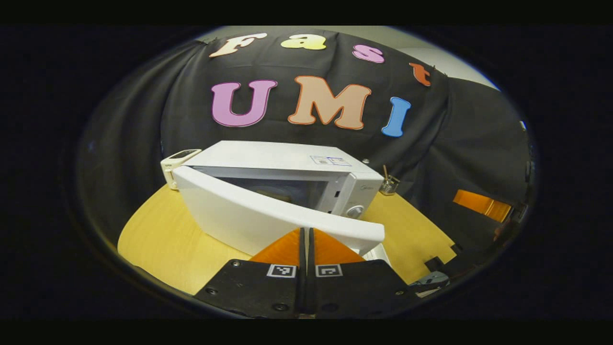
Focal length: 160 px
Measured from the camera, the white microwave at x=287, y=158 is 321 millimeters away.
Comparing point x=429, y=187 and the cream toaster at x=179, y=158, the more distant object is point x=429, y=187.
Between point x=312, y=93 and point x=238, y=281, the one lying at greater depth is point x=312, y=93.
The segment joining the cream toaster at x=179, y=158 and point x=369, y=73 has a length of 958 millimeters.
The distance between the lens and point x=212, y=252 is 263 millimeters.
